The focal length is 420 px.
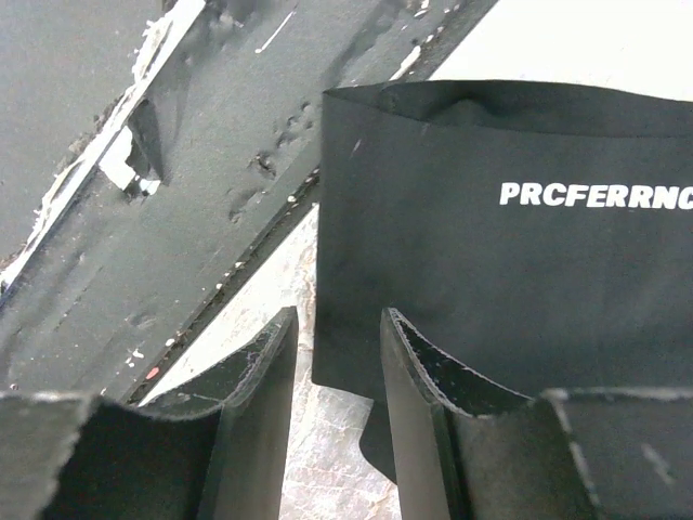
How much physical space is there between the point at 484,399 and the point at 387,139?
9.8cm

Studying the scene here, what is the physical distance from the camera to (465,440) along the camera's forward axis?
0.163 ft

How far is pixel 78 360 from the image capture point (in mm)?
171

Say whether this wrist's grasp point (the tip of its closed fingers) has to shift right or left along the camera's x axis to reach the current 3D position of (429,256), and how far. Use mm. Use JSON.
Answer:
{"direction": "right", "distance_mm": 33}

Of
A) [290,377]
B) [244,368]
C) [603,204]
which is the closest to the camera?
[244,368]

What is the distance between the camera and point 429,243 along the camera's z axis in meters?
0.156

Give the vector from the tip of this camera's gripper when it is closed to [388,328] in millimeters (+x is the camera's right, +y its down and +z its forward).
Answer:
(15, 0, -20)

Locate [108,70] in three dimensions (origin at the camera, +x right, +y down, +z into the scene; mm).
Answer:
(-76, -61, 135)

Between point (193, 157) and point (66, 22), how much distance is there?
0.177 ft

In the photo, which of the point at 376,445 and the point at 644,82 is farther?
the point at 376,445

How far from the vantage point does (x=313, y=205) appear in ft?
0.505

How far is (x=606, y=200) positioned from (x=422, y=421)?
0.406 ft

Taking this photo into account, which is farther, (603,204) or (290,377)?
(603,204)

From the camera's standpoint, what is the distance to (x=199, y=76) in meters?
0.138

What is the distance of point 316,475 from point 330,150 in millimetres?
142

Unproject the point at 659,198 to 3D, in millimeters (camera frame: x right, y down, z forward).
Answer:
(114, -23, 152)

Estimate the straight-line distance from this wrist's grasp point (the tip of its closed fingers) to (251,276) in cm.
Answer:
3.9

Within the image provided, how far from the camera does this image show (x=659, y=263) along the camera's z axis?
159 mm

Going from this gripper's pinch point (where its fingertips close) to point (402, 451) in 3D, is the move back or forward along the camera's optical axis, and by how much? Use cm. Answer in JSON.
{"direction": "back", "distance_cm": 5.0}

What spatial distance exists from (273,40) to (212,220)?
2.53 inches

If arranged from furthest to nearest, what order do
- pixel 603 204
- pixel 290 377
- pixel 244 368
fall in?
pixel 603 204
pixel 290 377
pixel 244 368

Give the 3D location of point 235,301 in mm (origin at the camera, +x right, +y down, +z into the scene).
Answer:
(-42, 16, 165)

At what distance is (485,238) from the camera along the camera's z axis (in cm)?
15.6

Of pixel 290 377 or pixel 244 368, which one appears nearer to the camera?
pixel 244 368

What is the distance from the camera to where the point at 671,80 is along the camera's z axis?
0.465 feet

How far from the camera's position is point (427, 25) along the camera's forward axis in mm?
136

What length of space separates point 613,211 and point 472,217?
52 mm
